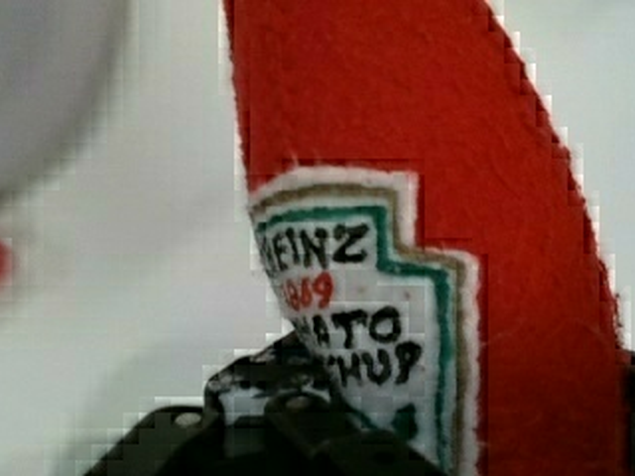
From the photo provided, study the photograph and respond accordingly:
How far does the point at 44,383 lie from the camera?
0.985 ft

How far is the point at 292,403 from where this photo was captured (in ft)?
0.356

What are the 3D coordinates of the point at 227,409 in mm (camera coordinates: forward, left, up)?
(110, 16, -31)

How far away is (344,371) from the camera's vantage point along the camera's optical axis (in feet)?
0.377

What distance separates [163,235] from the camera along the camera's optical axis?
0.990 feet

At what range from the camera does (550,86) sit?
282 mm

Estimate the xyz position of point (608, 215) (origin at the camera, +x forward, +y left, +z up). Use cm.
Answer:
(26.3, -12.4, 1.0)

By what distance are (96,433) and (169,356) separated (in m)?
0.050

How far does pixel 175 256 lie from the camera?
0.299 metres

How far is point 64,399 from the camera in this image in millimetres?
298

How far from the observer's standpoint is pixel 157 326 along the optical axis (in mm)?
295

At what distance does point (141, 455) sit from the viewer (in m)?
0.092

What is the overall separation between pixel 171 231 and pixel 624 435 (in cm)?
22.7

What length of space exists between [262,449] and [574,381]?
2.43 inches

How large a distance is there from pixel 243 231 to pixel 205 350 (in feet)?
0.193

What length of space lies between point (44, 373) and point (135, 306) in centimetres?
5.6

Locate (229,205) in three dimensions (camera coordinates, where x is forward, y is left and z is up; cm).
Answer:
(29.9, 4.3, 1.6)
